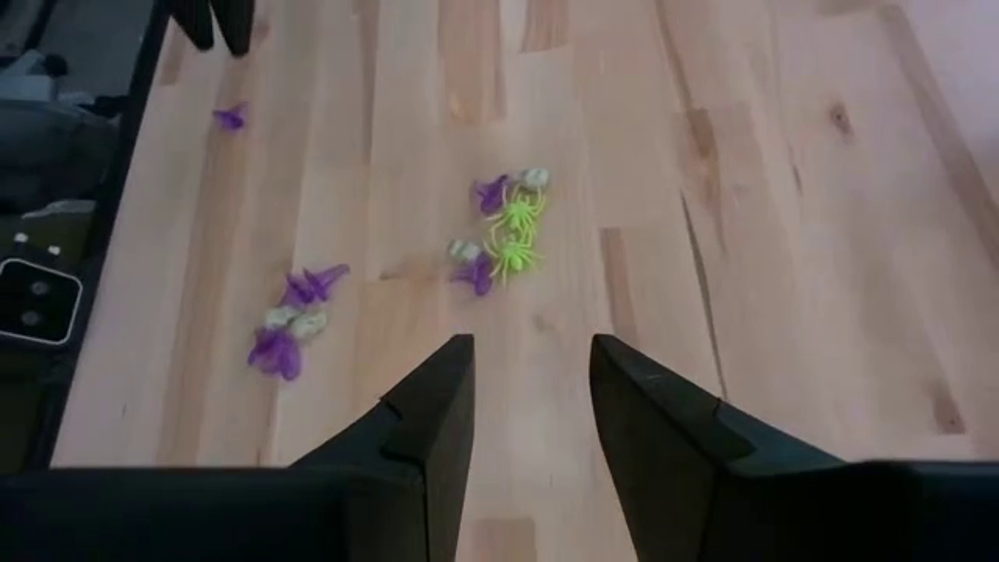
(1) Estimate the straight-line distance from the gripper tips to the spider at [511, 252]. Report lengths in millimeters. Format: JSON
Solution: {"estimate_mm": 158}
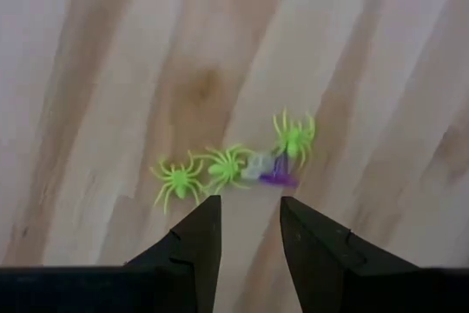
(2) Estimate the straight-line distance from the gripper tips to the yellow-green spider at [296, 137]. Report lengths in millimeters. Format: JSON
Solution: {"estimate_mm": 64}
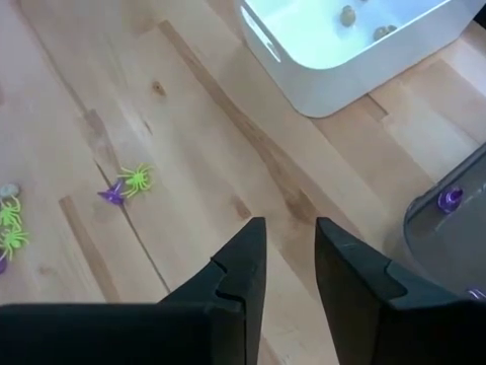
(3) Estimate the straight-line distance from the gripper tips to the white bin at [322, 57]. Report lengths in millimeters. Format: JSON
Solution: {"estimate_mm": 234}
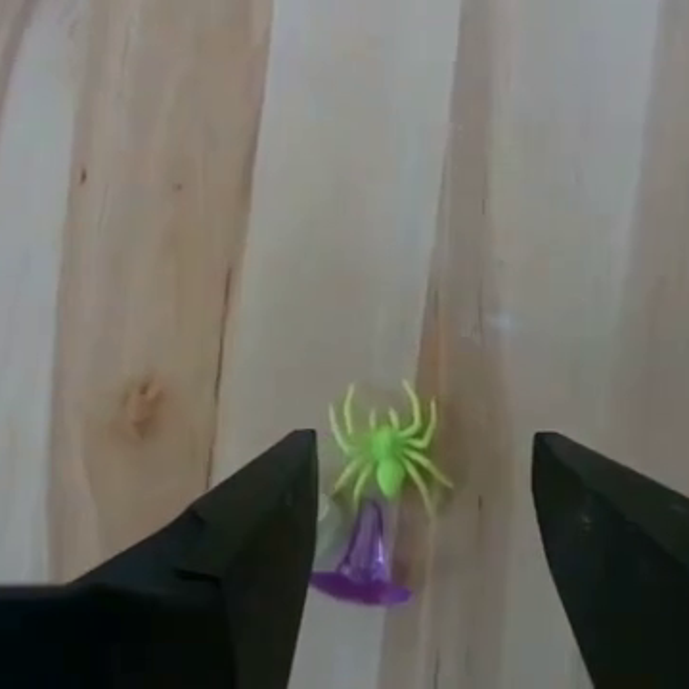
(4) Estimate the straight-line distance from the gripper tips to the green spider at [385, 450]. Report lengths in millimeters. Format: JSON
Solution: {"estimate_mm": 36}
